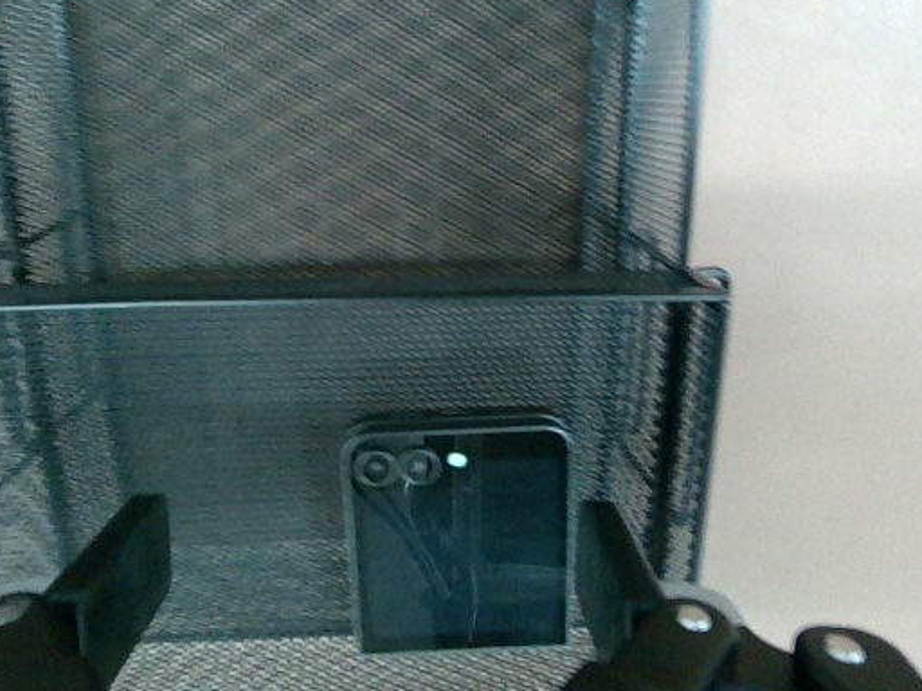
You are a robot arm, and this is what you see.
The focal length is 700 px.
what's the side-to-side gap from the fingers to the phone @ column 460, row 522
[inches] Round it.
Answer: 1 to the right
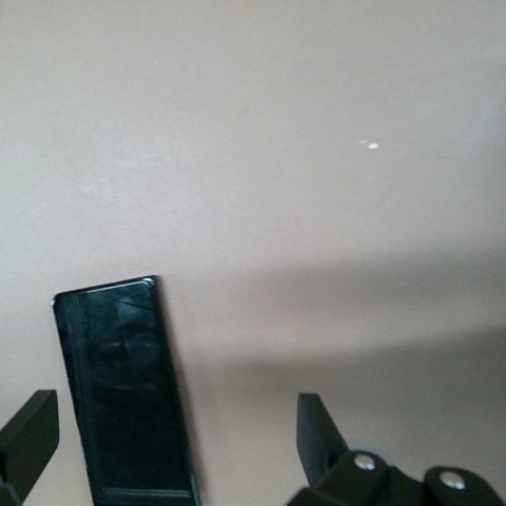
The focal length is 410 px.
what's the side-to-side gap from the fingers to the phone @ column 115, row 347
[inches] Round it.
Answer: 2 to the left
